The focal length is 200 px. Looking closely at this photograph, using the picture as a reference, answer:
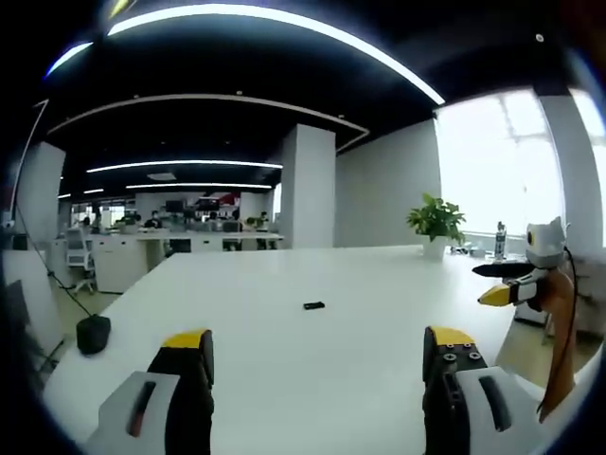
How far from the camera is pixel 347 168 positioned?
3.791 metres

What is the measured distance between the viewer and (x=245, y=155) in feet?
14.242

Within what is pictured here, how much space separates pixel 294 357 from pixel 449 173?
2.768m

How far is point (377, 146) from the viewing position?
3.081 meters

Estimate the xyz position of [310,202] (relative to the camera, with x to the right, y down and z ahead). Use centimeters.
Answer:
(-3.3, -58.3, 322.5)

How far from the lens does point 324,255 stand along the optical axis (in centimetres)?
99.9

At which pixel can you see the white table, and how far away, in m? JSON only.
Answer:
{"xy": [284, 370], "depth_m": 0.198}

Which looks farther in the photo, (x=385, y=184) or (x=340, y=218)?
(x=340, y=218)

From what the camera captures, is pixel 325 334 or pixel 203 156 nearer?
pixel 325 334

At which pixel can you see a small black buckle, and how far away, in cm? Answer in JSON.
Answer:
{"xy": [313, 305], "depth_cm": 38.9}

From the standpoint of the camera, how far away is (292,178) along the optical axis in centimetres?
319.8

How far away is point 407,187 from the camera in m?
2.589

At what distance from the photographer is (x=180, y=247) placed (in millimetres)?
2580

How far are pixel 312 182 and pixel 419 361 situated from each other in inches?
126.98

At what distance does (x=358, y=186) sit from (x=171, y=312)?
3.600 m

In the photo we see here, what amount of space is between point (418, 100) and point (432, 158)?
885 mm

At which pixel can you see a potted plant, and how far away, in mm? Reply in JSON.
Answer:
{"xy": [436, 226], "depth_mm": 929}

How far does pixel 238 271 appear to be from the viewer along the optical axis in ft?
2.096

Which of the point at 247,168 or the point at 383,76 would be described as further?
the point at 247,168

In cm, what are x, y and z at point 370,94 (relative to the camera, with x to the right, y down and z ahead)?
(80.5, -197.8, 215.3)
